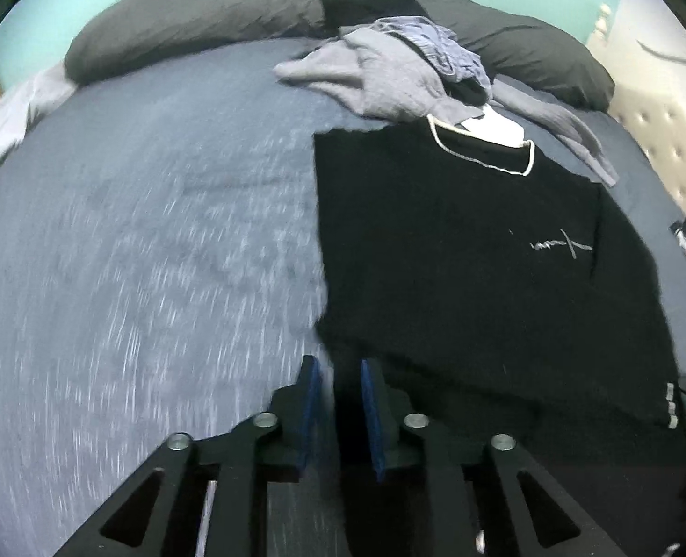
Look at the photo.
Q1. What's the z-distance of the blue-grey bed sheet near (151, 227) from the camera?
A1. 18.8 centimeters.

Q2. What's the depth of the black T-shirt near (454, 249) in this frame?
A2. 19.2 centimeters.

Q3. What's the depth of the white-trimmed collar near (478, 159) in this frame?
A3. 27.6 centimeters.

